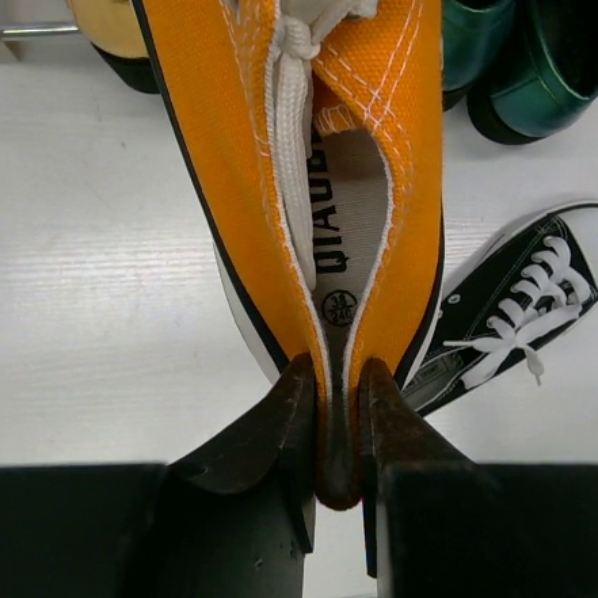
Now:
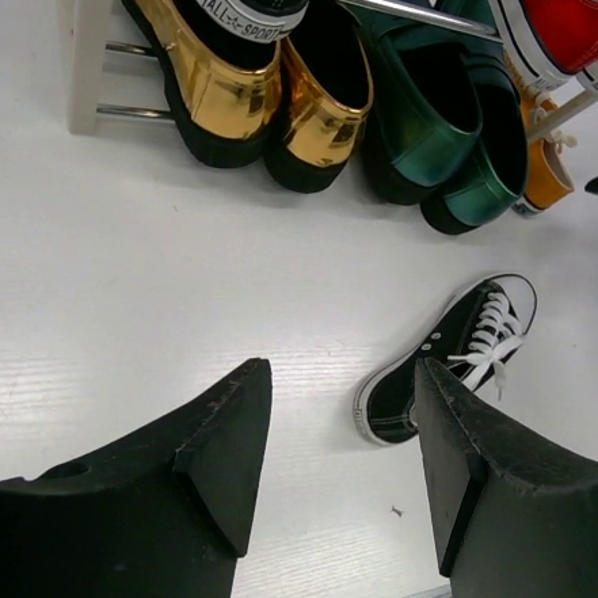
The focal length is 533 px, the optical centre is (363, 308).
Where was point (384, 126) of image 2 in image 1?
hidden
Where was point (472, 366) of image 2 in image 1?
[483, 354]
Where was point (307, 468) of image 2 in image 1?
hidden
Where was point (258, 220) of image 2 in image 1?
hidden
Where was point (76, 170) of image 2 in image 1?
[5, 109]
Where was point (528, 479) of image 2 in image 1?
on the gripper
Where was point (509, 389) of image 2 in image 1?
[576, 356]
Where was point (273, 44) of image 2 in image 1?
out of view
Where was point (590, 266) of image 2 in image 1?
out of view
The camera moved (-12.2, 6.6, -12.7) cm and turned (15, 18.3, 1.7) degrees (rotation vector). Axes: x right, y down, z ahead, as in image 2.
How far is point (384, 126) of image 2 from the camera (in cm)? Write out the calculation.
In image 1: hidden, so can't triangulate
Depth by eye ≈ 47.7 cm
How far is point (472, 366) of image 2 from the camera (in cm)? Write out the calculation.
In image 1: (483, 354)
Lens distortion: small
Corrected for the turn = (483, 354) rotated by (-15, -18.3, -1.7) degrees = (315, 499)
Shift in x = 315 - 472 = -157 px
Pixels from centre = 315 - 363 = -48 px
Depth = (focal length · move right - pixels from centre · move ahead) / shift = (533 · (-12.2) - (-48) · (-12.7)) / (-157) = (-6502.6 - 609.6) / (-157) = -7112.2 / (-157) = 45.3 cm
